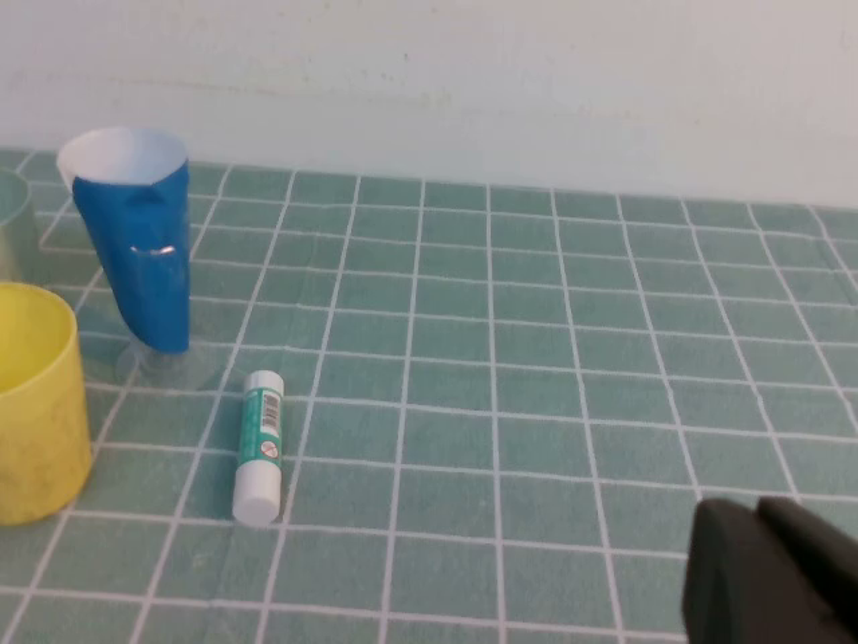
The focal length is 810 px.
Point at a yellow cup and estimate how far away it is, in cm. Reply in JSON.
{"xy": [34, 404], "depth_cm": 31.5}
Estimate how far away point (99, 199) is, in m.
0.353
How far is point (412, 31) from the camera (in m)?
0.563
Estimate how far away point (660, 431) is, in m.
0.438
